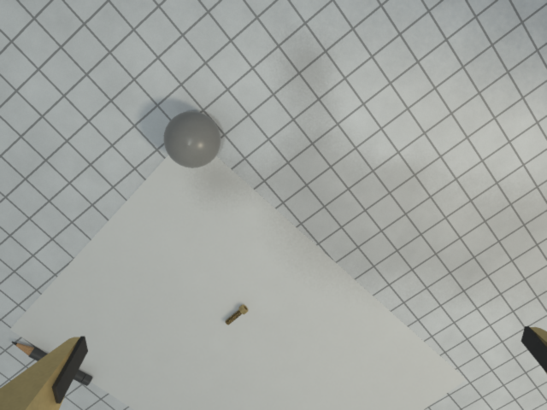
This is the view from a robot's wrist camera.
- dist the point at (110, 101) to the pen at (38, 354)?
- 28.3 cm
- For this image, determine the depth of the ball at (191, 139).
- 35.2 cm
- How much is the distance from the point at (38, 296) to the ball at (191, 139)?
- 25.1 cm
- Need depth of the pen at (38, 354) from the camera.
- 47.1 cm
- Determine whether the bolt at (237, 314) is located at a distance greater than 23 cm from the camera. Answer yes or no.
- yes
